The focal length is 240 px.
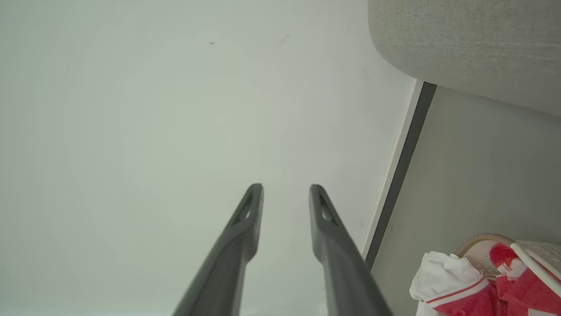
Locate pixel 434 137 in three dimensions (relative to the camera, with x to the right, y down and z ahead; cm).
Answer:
(43.7, -5.8, 64.5)

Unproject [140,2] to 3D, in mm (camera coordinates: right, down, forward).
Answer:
(-304, -336, 522)

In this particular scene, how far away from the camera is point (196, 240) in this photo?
0.775 m

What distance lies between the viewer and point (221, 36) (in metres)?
0.558

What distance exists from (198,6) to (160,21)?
93mm

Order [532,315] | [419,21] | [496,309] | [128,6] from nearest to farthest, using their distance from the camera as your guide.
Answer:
[419,21]
[532,315]
[496,309]
[128,6]

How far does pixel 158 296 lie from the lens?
0.867m

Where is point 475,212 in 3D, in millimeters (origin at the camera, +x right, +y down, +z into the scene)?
(443, 122, 494)

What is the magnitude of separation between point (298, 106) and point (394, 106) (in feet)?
0.881

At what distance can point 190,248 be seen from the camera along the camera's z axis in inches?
31.01

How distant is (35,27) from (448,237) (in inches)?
43.39

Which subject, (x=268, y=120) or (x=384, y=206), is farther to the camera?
(x=384, y=206)

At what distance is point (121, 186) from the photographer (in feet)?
2.242

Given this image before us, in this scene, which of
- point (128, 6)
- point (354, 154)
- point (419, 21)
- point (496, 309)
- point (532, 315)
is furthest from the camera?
point (354, 154)

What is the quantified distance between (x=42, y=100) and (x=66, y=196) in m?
0.281

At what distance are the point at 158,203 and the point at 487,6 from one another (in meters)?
0.800

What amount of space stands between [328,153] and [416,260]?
42.8 cm

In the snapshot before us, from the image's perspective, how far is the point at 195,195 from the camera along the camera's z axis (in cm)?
71.1

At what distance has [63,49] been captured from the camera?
0.542m

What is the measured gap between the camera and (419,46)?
9.75 inches

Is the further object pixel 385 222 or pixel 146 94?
pixel 385 222

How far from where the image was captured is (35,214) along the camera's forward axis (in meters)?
0.694

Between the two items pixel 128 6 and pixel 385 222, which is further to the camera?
pixel 385 222
